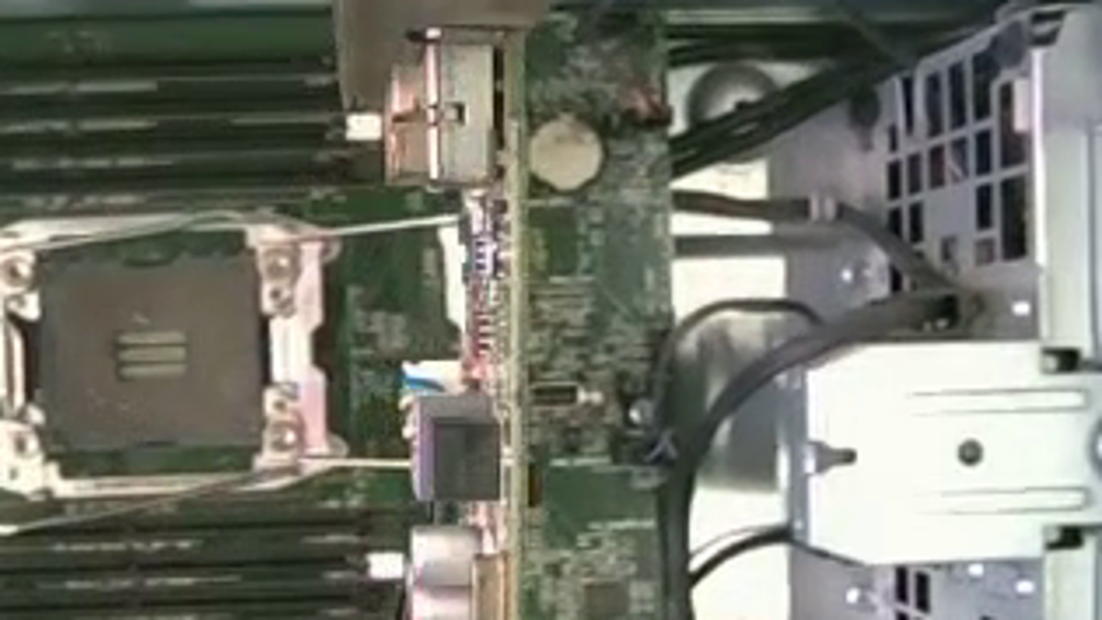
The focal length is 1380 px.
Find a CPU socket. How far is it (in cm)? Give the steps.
Position in the image: (152, 334)
Endpoints: (142, 217), (150, 493)
Apparent size = √((150 - 142)² + (493 - 217)²) = 276 px
Real size ≈ 7.5 cm
Distance from the camera = focal length · real size / apparent size = 1380 · 7.5 / 276 = 37.5 cm
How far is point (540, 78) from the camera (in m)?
0.376
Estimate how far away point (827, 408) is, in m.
0.300
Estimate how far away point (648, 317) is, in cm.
38.0
